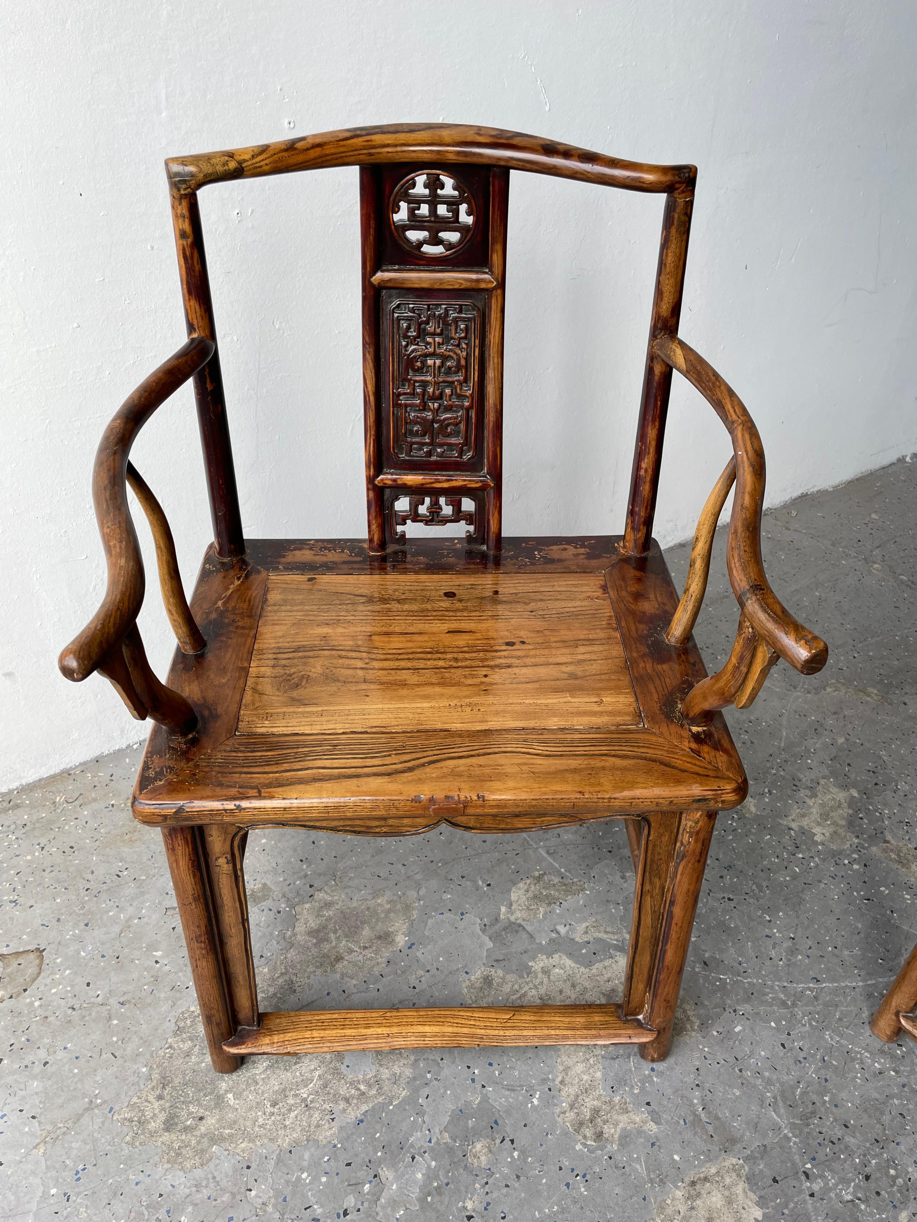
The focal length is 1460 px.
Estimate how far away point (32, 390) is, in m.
1.799
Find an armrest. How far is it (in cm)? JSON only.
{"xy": [127, 563], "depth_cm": 131.8}
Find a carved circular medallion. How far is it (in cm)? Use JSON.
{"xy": [432, 213], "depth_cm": 156.9}
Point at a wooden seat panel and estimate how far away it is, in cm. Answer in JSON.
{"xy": [433, 696], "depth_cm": 151.4}
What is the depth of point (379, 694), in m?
1.516
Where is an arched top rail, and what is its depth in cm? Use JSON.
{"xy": [422, 149], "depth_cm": 150.4}
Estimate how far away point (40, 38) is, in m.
1.615
